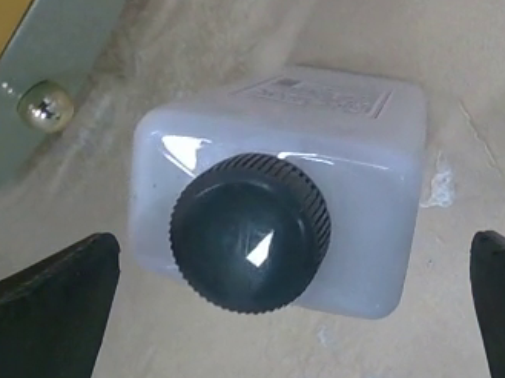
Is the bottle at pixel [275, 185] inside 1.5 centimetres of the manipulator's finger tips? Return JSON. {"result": false}
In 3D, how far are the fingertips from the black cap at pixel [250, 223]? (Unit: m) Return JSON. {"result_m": 0.022}
